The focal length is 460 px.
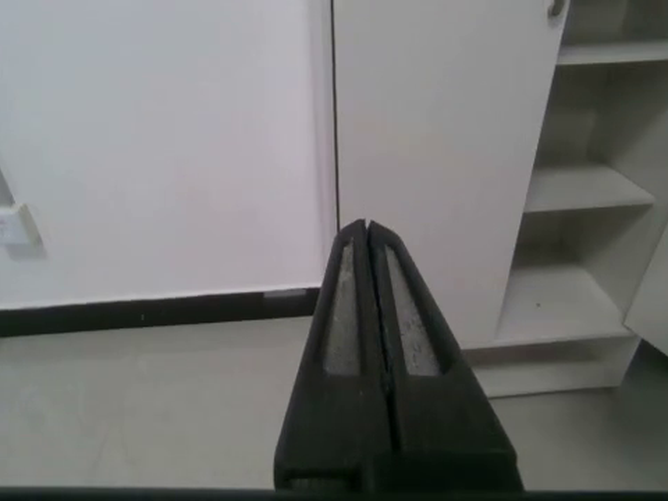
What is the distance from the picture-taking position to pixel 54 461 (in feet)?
1.75

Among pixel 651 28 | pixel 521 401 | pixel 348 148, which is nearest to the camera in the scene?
pixel 348 148

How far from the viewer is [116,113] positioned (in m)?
0.55

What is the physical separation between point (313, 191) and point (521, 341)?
12.95 inches

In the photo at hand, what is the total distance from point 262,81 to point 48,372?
0.51m

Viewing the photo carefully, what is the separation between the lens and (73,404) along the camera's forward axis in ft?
1.95

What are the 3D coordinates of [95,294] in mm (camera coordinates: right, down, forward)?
(-357, 65, 664)

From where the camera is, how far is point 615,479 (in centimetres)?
52.6

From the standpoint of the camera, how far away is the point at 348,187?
406mm

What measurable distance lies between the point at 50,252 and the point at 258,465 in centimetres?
41.1

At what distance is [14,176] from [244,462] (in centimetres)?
46.4

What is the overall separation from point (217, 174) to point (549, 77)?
1.315ft

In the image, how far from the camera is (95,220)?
60.9cm

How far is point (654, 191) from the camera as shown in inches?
19.86

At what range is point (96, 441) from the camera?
21.72 inches

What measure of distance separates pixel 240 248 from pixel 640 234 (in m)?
0.51

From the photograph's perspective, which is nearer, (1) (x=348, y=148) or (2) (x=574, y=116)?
(1) (x=348, y=148)

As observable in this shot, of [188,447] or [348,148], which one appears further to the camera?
[188,447]

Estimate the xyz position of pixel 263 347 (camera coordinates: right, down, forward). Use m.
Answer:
(-0.106, 0.143, 0.667)

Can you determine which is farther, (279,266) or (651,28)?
(279,266)

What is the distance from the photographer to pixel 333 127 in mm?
377

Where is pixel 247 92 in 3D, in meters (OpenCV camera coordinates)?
(-0.107, -0.192, 0.549)

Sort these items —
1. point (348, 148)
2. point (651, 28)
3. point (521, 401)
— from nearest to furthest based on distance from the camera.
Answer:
point (348, 148), point (651, 28), point (521, 401)
